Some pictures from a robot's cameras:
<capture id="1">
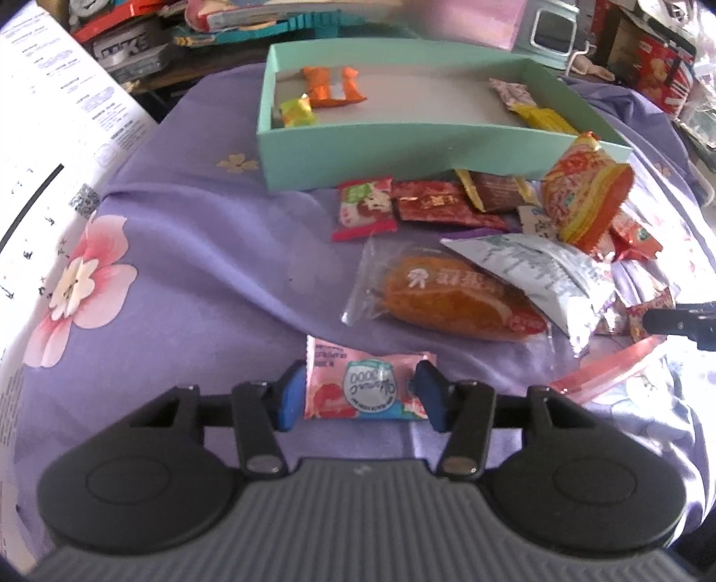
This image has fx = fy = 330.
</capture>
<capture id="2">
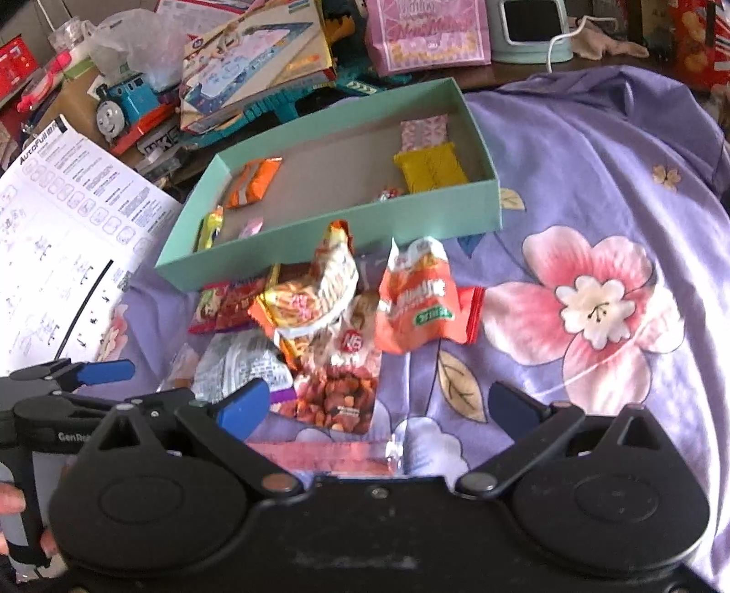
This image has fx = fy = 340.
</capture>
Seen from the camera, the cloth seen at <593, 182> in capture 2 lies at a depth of 28.4 cm.
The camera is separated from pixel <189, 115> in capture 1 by 33.8 cm.
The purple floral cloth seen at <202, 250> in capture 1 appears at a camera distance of 20.5 cm.
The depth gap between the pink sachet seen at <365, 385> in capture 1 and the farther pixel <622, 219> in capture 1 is 9.3 cm.
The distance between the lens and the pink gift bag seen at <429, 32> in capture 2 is 43.3 cm.
